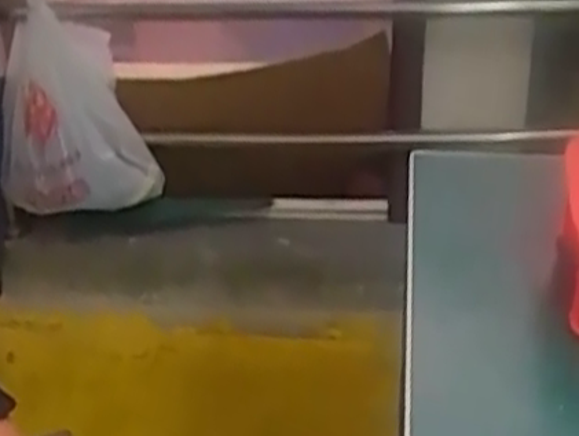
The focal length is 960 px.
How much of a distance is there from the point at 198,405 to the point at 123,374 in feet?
0.51

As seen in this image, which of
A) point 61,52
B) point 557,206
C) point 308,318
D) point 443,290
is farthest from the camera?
point 308,318

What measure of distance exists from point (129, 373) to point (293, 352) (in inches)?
11.94

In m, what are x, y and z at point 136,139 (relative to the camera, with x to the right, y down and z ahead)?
(-0.247, -0.127, 1.563)

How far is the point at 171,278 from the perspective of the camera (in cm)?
180.9

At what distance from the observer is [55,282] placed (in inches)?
69.23

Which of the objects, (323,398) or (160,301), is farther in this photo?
(160,301)

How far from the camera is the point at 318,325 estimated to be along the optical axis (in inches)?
69.39

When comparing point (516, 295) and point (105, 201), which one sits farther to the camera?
point (105, 201)

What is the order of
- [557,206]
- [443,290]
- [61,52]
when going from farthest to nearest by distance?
1. [61,52]
2. [443,290]
3. [557,206]

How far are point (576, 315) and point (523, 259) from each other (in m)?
0.07

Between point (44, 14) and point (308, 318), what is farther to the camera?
point (308, 318)

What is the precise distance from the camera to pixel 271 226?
1836 mm

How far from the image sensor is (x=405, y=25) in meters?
1.61

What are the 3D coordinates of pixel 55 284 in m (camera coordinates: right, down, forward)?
(-0.429, 0.121, 1.755)

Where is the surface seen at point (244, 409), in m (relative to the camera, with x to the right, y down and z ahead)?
(-0.078, 0.331, 1.652)

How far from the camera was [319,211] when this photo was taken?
1768mm

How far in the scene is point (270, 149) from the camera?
1732 mm

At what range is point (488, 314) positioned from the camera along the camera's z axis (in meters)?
0.52

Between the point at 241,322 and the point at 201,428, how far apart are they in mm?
229

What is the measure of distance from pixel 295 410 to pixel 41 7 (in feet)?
2.53

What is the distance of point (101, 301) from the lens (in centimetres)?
176.9

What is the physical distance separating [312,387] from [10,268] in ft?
1.95
